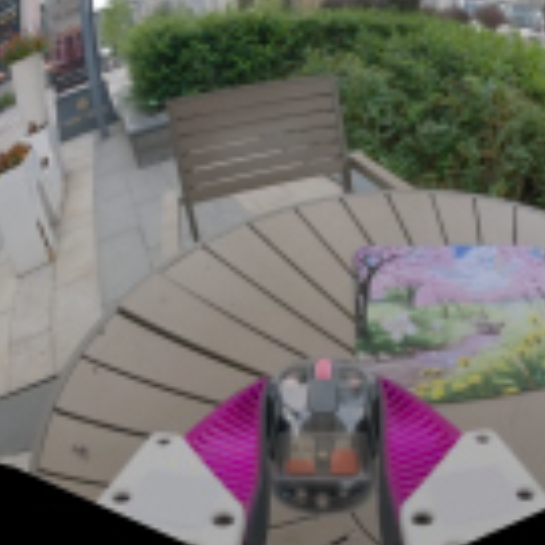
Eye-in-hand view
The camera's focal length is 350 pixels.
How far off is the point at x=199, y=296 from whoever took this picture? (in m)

Roughly 0.407 metres from the viewpoint.

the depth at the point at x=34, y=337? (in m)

Somewhere near 1.481 metres.

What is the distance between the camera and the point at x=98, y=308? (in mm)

Estimated at 1611 millimetres.

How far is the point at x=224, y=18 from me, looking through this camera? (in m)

2.667 metres.

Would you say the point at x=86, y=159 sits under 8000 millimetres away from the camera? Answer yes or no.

yes

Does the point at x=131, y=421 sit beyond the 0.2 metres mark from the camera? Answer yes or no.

yes

